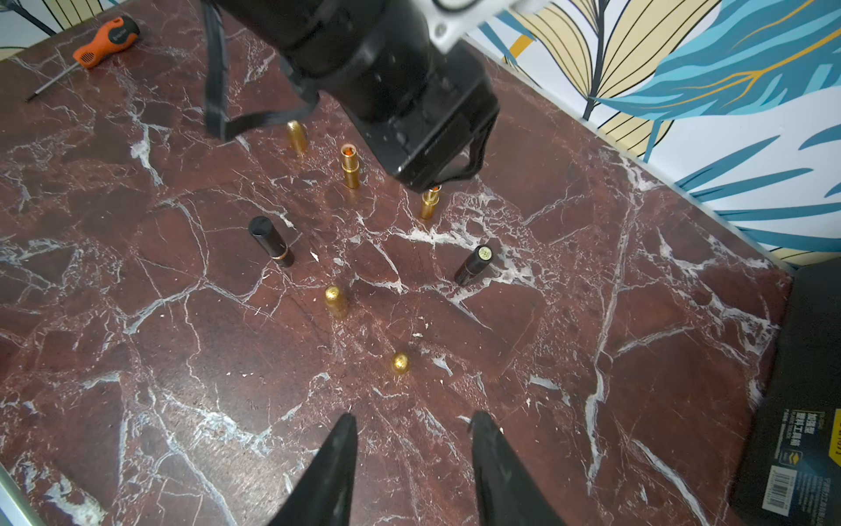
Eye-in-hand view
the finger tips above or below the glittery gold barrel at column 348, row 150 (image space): below
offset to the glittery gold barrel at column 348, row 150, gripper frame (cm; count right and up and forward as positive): (-7.4, 4.2, 28.2)
